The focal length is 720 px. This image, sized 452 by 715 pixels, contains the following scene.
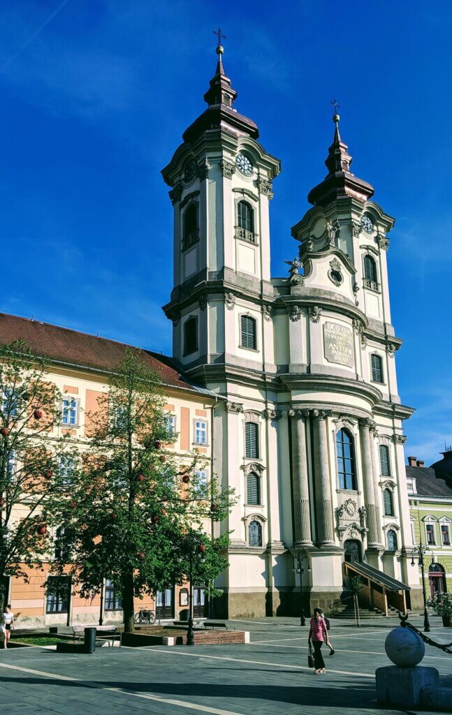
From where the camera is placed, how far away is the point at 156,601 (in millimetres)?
37312

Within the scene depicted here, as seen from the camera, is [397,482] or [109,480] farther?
[397,482]

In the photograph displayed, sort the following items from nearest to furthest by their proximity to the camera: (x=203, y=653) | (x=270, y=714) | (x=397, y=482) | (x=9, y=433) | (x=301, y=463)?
(x=270, y=714) → (x=203, y=653) → (x=9, y=433) → (x=301, y=463) → (x=397, y=482)

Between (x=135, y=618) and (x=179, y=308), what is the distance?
21508mm

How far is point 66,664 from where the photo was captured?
64.3 feet

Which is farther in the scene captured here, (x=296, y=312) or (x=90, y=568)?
(x=296, y=312)

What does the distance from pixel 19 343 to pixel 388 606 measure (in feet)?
90.5

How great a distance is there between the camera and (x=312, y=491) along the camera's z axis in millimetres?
45031

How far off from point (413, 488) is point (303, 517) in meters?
24.1

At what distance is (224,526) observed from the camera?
137 ft

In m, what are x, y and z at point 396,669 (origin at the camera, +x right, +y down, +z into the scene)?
(3.10, 5.68, 13.12)

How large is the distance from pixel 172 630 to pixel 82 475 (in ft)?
22.5

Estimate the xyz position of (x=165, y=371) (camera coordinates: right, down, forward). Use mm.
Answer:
(-3729, 836, 44344)

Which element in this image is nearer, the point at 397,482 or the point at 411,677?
the point at 411,677

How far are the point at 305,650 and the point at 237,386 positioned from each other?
72.8ft

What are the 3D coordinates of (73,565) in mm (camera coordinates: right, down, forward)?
(-5857, 7957, 27672)

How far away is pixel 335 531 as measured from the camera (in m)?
44.8

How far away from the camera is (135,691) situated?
48.9ft

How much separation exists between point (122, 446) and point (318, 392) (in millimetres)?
20210

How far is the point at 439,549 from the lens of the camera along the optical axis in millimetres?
63812

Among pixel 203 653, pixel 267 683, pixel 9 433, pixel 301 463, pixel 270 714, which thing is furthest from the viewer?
pixel 301 463

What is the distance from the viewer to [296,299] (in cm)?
4788

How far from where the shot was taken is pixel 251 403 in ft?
148
